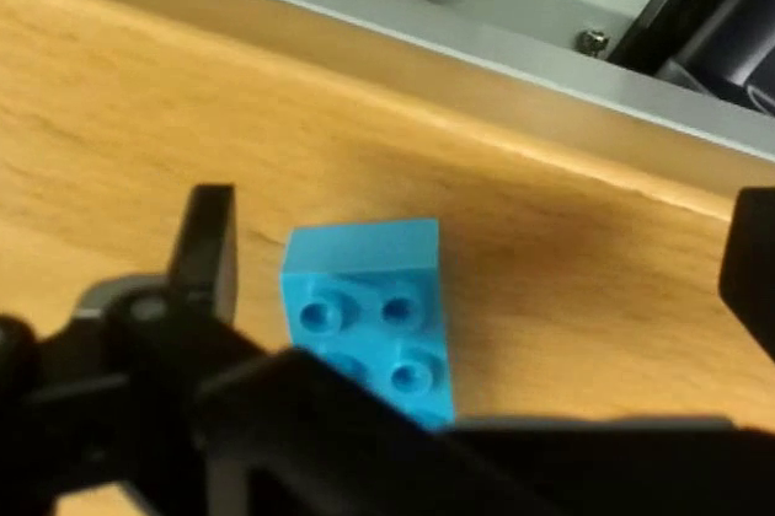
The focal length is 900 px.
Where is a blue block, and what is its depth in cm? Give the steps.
Position in the image: (358, 275)
Endpoints: (291, 335), (444, 322)
Span in pixels = sqrt((444 - 291)^2 + (335 - 322)^2) = 154 px
Physical span: about 3.0 cm
Depth = focal length * physical span / span in pixels = 900 * 3.0 / 154 = 17.5 cm
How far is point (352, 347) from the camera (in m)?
0.174
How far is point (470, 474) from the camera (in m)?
0.076
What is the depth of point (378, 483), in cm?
7.7
